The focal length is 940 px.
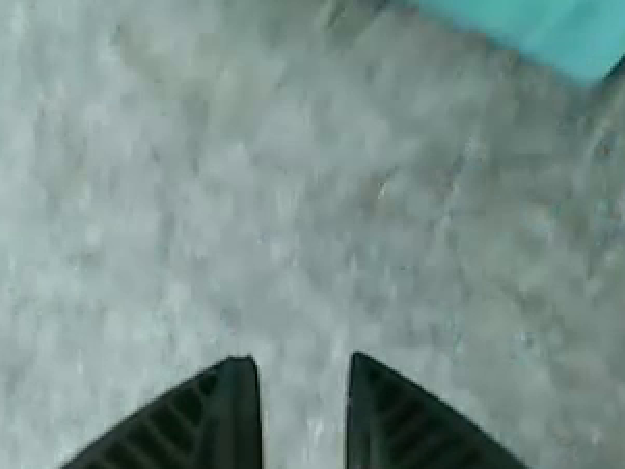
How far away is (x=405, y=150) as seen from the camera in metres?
0.204

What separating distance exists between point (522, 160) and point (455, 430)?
0.330ft

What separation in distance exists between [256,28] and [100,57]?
34 millimetres

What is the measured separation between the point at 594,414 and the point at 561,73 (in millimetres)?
78

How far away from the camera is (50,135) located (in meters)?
0.207

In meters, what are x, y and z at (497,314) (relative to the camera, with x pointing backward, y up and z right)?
(-0.212, -0.018, 0.042)

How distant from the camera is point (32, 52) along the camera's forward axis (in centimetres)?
20.3

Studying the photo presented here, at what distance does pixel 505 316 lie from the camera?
0.694 feet

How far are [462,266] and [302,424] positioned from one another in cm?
5.3

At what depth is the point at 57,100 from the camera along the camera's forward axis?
20.5cm

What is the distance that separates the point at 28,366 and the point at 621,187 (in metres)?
0.141

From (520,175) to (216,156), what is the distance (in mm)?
67

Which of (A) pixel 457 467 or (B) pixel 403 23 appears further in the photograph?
(B) pixel 403 23

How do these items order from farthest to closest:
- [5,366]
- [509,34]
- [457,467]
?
[5,366] > [509,34] > [457,467]

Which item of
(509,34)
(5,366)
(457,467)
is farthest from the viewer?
(5,366)

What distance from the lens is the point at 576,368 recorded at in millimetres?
214

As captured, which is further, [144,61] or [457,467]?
[144,61]

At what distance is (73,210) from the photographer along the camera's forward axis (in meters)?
0.211

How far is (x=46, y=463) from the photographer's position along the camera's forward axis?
0.225 meters

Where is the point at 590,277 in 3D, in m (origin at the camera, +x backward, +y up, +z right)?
(-0.209, -0.009, 0.062)

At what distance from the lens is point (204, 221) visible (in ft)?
0.689

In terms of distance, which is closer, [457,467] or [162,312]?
[457,467]

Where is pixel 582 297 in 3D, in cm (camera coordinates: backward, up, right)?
(-21.0, -1.4, 6.1)
